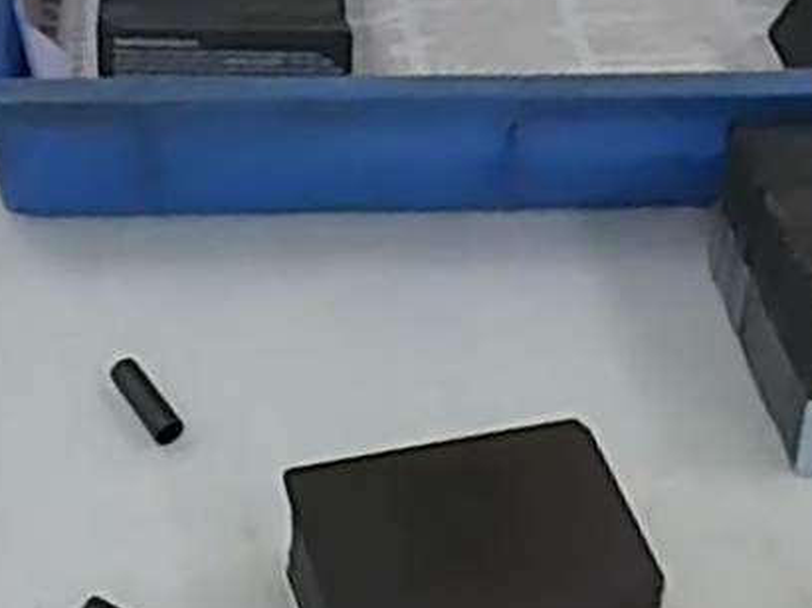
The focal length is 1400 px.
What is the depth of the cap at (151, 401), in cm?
42.4
